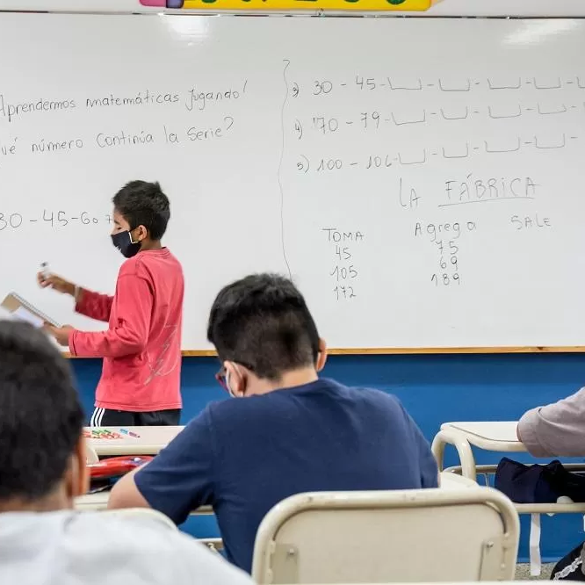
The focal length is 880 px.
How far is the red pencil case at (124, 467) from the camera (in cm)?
196.0
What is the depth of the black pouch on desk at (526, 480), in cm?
257.2
